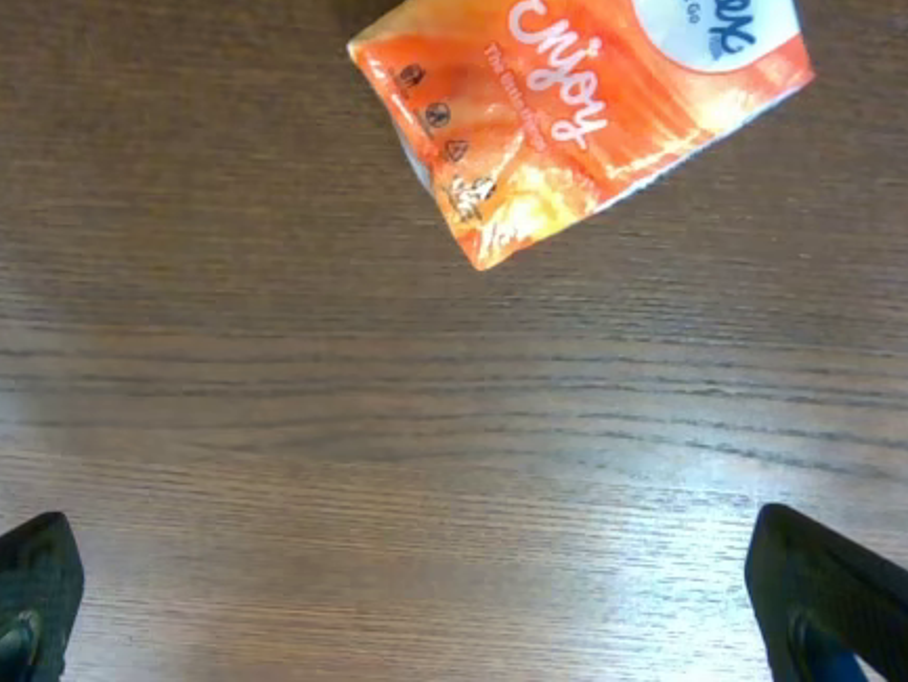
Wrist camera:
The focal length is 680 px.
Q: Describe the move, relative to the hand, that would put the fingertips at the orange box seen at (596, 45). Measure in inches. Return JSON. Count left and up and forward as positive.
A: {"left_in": -1.3, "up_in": 2.4, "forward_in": 2.4}
